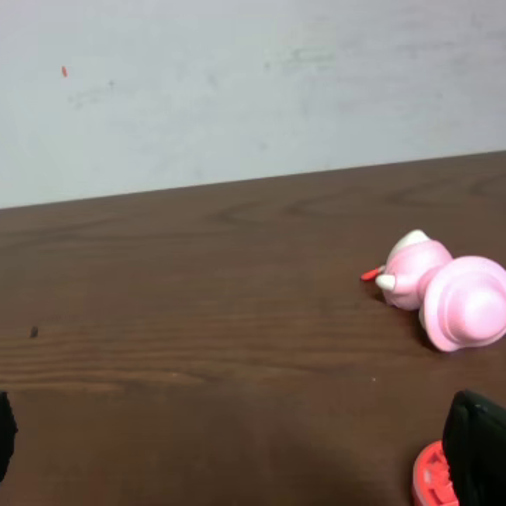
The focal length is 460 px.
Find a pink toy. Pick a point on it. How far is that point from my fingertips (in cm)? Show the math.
Where the fingertips would meet: at (216, 415), depth ≈ 9.5 cm
Pink toy: at (463, 293), depth ≈ 29.3 cm
Ahead = object depth - fingertip depth = 29.3 - 9.5 = 19.8 cm
Right of the fingertips ≈ 15.7 cm
Down from the fingertips ≈ -0.9 cm
Total distance = √(ahead² + right² + down²) = √(19.8² + 15.7² + (-0.9)²) = 25.3 cm
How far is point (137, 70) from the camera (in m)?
0.544
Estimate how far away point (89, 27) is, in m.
0.520
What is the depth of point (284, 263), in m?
0.439
